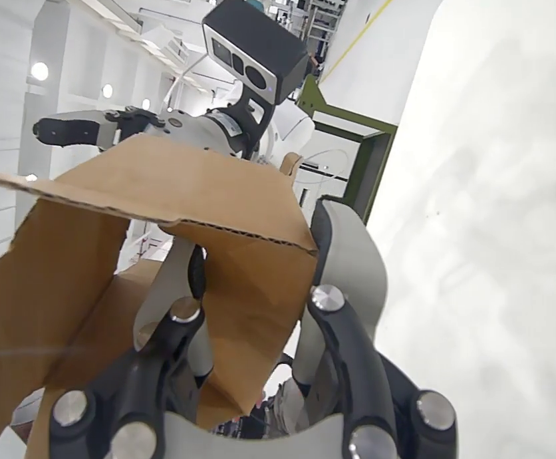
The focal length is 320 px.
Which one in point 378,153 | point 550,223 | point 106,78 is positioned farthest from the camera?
point 106,78

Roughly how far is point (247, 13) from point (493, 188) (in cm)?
29.1

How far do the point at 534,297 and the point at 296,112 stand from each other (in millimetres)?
291

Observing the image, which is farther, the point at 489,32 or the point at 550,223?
the point at 489,32

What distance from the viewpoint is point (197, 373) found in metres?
0.09

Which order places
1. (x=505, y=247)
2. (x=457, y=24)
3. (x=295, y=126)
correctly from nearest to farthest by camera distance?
(x=505, y=247)
(x=295, y=126)
(x=457, y=24)

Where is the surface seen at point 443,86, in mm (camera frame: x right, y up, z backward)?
(244, 213, -472)

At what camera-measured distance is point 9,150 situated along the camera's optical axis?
363.5 cm

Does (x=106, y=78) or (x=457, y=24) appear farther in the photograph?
(x=106, y=78)

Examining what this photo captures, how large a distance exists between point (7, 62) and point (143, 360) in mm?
4884

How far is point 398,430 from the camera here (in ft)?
0.22

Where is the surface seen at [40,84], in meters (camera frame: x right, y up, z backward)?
(-3.114, 1.891, -3.888)

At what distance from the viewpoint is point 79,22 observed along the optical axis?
13.238ft

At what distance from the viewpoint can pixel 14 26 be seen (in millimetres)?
3285

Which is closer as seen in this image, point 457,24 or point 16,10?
point 457,24

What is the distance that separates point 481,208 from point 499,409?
0.19m

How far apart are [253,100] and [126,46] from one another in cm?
600.3

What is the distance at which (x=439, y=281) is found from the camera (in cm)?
38.5

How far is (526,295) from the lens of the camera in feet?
0.86

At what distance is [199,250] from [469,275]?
1.067 feet

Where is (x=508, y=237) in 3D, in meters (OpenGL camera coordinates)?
(0.213, -0.007, -0.296)

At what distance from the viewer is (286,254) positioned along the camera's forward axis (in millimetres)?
103

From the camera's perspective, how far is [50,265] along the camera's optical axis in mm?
96
